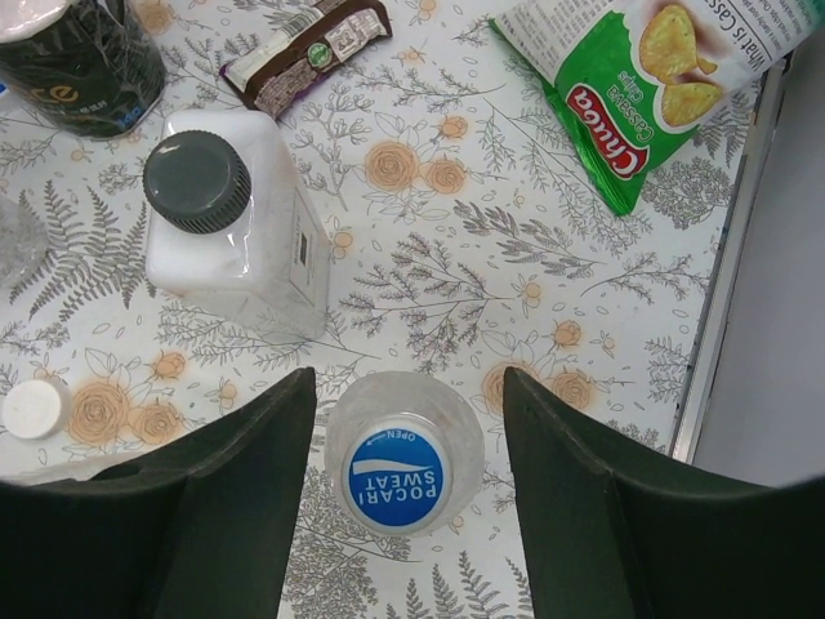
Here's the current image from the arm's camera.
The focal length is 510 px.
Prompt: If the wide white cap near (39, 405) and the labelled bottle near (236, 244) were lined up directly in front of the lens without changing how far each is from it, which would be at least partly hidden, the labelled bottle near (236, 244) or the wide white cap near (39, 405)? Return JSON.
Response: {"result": "the wide white cap"}

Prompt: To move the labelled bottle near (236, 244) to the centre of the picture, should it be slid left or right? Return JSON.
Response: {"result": "right"}

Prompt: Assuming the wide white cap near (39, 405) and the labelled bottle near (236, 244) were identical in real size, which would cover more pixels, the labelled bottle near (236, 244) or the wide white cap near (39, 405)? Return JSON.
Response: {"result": "the labelled bottle"}

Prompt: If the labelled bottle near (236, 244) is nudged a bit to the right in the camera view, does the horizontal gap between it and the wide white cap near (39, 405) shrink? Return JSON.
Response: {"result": "no"}

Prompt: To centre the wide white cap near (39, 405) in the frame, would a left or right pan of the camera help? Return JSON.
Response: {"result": "left"}

